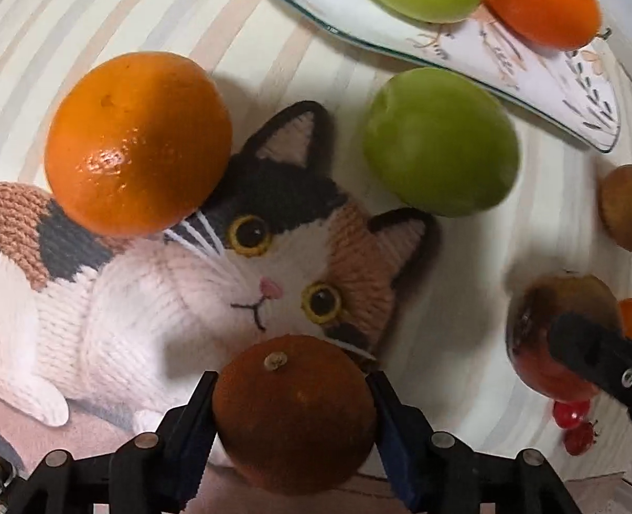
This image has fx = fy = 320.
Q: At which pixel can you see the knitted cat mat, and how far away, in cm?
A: (143,299), 11.3 centimetres
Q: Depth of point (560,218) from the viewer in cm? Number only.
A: 15.6
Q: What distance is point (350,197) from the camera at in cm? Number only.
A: 13.0
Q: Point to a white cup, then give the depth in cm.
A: not found
